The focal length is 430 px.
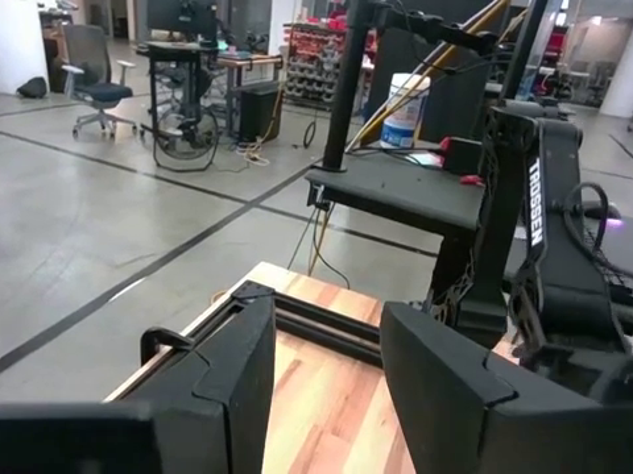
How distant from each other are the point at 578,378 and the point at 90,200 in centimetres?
325.2

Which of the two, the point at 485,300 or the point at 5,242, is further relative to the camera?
the point at 5,242

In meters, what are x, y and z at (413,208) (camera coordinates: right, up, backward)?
(0.200, 0.059, -0.907)

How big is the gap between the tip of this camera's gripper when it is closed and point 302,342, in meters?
0.61

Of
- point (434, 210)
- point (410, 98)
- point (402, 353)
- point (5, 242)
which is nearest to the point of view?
point (402, 353)

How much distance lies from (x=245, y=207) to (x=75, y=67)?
260.1 centimetres

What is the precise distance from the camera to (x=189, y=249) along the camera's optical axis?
8.429ft

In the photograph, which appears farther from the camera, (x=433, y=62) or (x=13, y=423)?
(x=433, y=62)

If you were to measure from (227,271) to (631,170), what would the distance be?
5.14 m

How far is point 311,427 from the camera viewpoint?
55.6cm

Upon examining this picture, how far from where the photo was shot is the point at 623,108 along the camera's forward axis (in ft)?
18.84

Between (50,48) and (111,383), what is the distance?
5.28m

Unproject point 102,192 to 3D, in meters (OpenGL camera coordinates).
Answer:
(-1.626, 0.335, -3.130)

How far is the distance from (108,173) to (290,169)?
1626mm

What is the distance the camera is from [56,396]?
1.49 meters

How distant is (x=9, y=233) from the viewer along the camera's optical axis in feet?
8.04

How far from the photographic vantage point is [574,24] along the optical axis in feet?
18.08

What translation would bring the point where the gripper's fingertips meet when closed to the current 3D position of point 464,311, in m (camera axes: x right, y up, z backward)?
(0.191, -0.078, -0.463)

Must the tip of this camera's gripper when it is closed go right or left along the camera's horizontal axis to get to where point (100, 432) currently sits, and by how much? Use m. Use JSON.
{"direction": "left", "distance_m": 0.021}

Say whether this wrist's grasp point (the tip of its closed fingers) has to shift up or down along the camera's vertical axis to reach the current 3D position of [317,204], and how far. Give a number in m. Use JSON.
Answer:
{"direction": "up", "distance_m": 0.099}

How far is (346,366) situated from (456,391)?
24.46 inches

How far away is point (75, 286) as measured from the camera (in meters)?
2.09

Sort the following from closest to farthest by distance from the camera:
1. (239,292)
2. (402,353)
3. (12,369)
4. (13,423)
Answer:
(13,423), (402,353), (239,292), (12,369)

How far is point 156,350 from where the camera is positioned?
2.059 feet

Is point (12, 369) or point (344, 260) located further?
point (344, 260)

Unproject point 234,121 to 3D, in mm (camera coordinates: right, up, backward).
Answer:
(-881, 1224, -4491)

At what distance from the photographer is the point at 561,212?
42.6 centimetres
